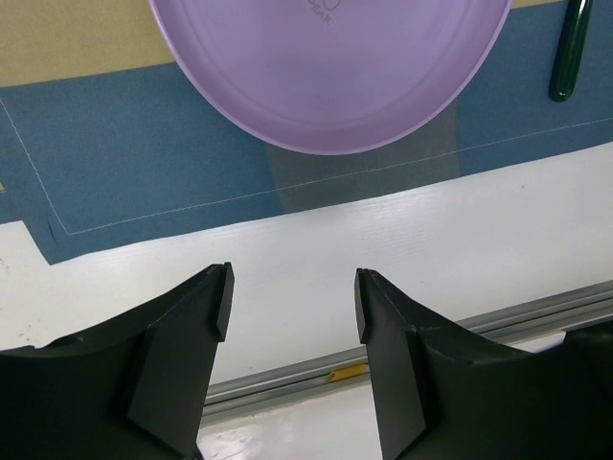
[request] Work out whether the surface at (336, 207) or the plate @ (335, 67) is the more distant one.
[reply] The surface at (336, 207)
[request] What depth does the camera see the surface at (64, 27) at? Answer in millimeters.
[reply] 194 millimeters
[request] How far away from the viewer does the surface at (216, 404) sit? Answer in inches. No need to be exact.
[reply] 14 inches
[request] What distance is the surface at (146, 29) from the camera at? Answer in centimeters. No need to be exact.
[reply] 20 centimeters
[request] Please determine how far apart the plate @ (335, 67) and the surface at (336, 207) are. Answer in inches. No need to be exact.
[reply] 4 inches
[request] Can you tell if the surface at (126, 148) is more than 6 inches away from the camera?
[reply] Yes
